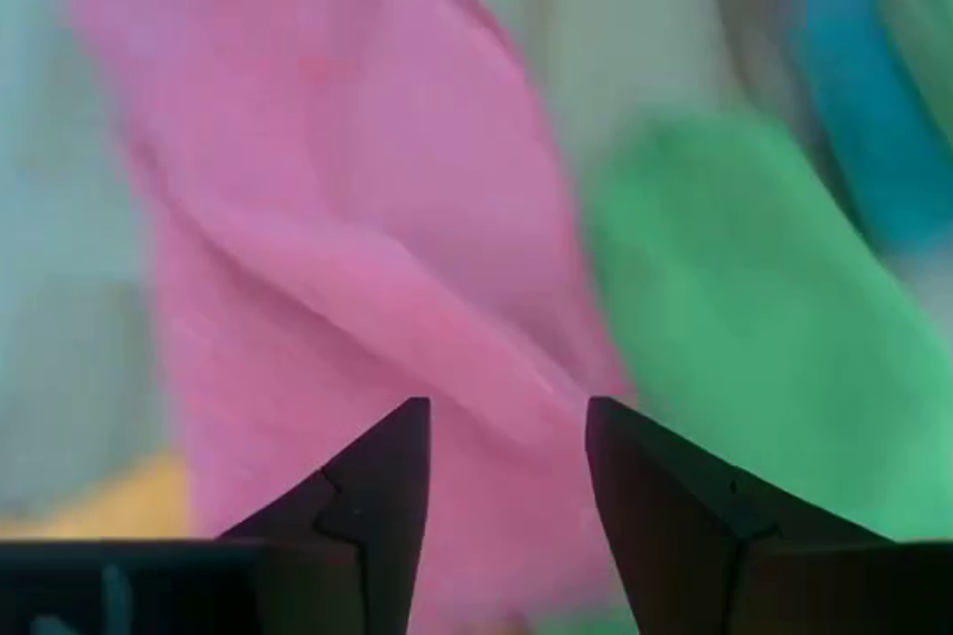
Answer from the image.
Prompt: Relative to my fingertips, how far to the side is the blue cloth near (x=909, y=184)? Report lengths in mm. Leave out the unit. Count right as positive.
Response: +134

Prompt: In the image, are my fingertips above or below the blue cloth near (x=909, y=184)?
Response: below

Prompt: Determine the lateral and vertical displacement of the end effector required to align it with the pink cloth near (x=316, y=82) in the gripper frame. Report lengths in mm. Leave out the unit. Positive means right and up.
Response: -69, +65

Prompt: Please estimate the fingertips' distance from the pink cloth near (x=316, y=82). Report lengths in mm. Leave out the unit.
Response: 179

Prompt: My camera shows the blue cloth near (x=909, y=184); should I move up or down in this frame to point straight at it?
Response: up

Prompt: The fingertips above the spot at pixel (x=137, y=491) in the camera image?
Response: yes

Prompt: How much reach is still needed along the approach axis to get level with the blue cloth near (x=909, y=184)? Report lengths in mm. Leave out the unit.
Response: 92

